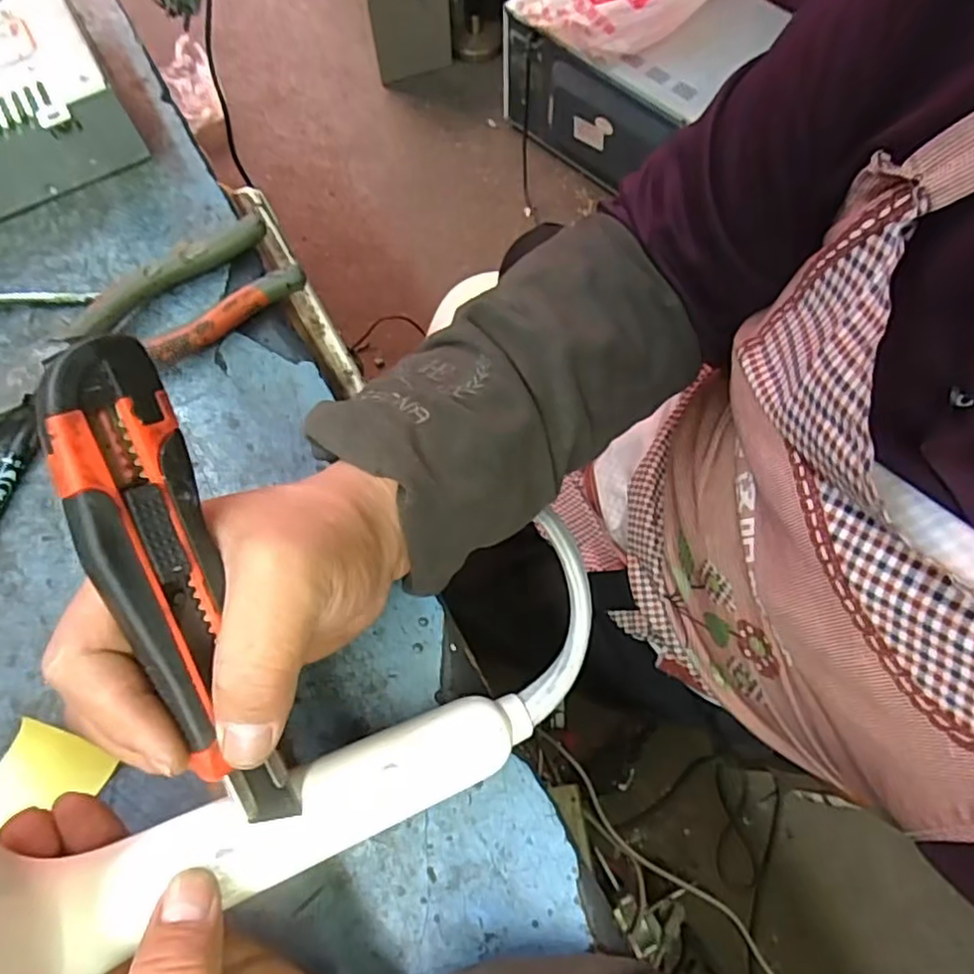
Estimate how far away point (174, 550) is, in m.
0.206
